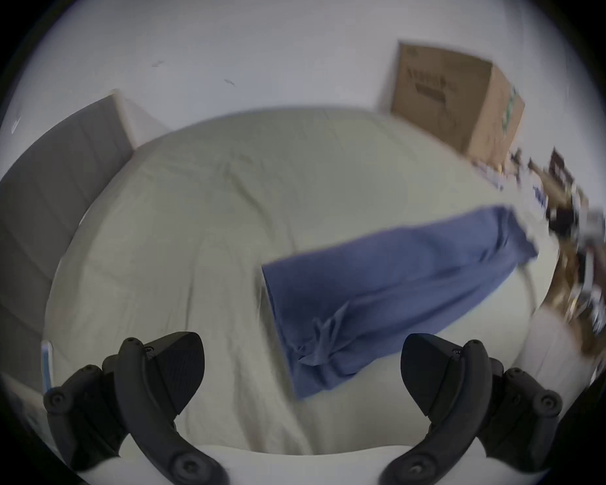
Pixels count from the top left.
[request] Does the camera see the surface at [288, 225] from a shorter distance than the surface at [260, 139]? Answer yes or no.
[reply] Yes
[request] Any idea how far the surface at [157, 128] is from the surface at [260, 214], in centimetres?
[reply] 95.0 centimeters
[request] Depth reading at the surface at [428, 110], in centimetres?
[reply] 63.9 centimeters
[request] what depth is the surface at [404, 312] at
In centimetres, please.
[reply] 19.4 centimeters
